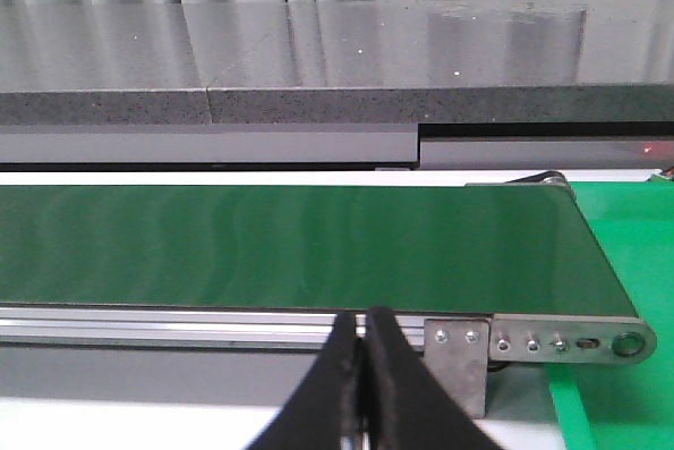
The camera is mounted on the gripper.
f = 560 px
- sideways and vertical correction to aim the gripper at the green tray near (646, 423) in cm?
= 15.5 right, 15.3 down
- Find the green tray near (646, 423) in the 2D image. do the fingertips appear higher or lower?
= higher
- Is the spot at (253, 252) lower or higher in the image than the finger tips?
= higher
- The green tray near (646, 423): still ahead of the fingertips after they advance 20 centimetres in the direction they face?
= no
